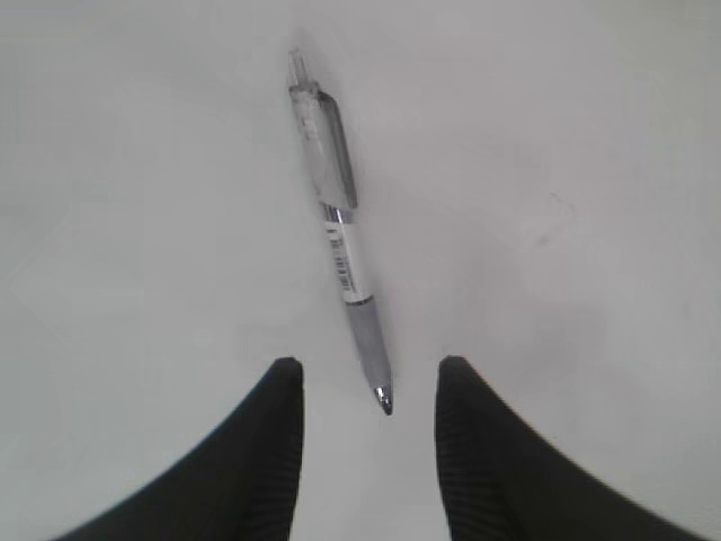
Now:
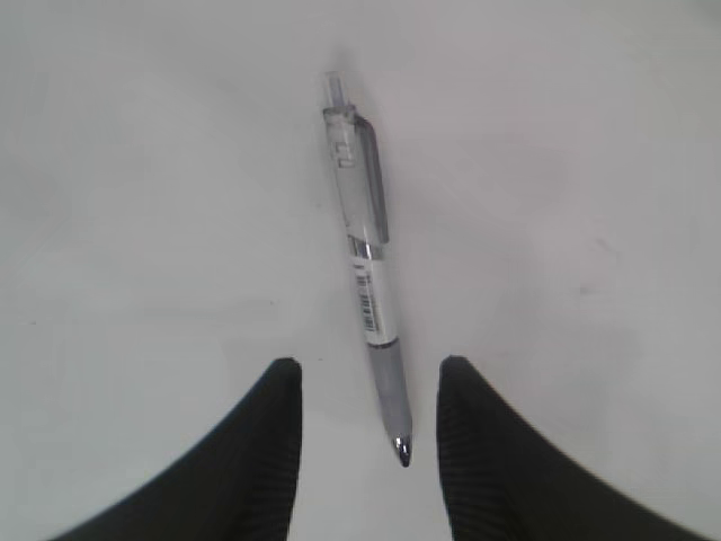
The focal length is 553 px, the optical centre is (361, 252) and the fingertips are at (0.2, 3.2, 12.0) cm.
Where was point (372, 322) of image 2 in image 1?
[347, 282]
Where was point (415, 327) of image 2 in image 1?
[392, 295]
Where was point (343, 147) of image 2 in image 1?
[308, 120]
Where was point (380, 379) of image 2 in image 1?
[358, 333]
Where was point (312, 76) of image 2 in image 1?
[280, 66]
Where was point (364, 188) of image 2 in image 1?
[331, 157]
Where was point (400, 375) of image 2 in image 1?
[377, 331]
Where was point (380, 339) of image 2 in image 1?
[355, 297]
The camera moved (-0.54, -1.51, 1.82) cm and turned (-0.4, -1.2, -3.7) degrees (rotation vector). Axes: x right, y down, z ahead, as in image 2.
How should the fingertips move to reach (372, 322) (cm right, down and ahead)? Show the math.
Match in image 1: (347, 282)
Lens distortion: small
Without the rotation = (347, 282) rotated by (0.4, 1.2, 3.7) degrees = (357, 278)
Parallax in y = 278 - 322 = -44 px
Pixels from centre = 278 - 252 = 26 px
Depth = (focal length × move down - pixels from centre × move ahead) / parallax = (553 × (-1.51) - 26 × 1.82) / (-44) = (-835.03 - 47.32) / (-44) = -882.35 / (-44) = 20.1 cm
Right of the camera = (x - centre x) × depth / focal length = (372 - 361) × 20.1 / 553 = 0.4 cm
Down from the camera = (y - centre y) × depth / focal length = (322 - 252) × 20.1 / 553 = 2.5 cm
From the fingertips = (right, down, depth) - fingertips = (0.4, 2.5, 20.1) - (0.2, 3.2, 12.0) = (0.2, -0.7, 8.1) cm
If I closed now, would that point be between the fingertips? no
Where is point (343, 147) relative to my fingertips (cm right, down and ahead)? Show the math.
Match in image 1: (308, 120)
Lens distortion: small
Without the rotation = (308, 120) rotated by (0.4, 1.2, 3.7) degrees = (328, 113)
Parallax in y = 113 - 147 = -34 px
Pixels from centre = 113 - 252 = -139 px
Depth = (focal length × move down - pixels from centre × move ahead) / parallax = (553 × (-1.51) - (-139) × 1.82) / (-34) = (-835.03 - (-252.98)) / (-34) = -582.05 / (-34) = 17.1 cm
Right of the camera = (x - centre x) × depth / focal length = (343 - 361) × 17.1 / 553 = -0.6 cm
Down from the camera = (y - centre y) × depth / focal length = (147 - 252) × 17.1 / 553 = -3.2 cm
From the fingertips = (right, down, depth) - fingertips = (-0.6, -3.2, 17.1) - (0.2, 3.2, 12.0) = (-0.8, -6.4, 5.1) cm
If I closed now, would that point be between the fingertips? no
